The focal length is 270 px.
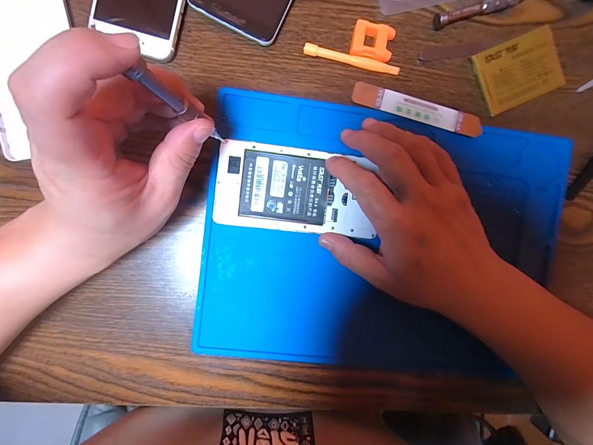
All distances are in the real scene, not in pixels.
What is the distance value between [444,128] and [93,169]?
25.8 cm

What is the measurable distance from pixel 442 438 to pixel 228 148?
1.976 feet

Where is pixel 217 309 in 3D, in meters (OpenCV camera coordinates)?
(-0.070, 0.077, 0.241)

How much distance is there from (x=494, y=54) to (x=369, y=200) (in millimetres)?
182

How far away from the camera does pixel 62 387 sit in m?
0.238

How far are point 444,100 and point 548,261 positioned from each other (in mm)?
179

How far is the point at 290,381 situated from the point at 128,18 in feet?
1.443

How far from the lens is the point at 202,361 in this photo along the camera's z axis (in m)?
0.244

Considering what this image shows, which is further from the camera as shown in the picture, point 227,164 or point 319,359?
point 319,359

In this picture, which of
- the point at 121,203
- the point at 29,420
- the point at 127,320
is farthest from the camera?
the point at 29,420

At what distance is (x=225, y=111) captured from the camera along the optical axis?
8.98 inches

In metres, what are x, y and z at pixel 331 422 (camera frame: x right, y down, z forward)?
(0.036, 0.203, 0.278)

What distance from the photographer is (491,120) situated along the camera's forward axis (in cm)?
24.7

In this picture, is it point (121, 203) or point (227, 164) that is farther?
point (227, 164)

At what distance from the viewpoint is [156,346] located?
241mm

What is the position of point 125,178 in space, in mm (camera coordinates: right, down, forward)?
(-94, -24, 150)

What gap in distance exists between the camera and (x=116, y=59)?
0.106 metres

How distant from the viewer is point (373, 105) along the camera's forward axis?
23.7 centimetres

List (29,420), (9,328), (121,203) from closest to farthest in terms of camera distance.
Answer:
(121,203) < (9,328) < (29,420)

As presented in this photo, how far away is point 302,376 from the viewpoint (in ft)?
0.820

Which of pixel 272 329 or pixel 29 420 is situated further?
pixel 29 420

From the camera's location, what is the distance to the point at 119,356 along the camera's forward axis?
9.41 inches

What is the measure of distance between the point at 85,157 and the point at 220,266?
5.33 inches
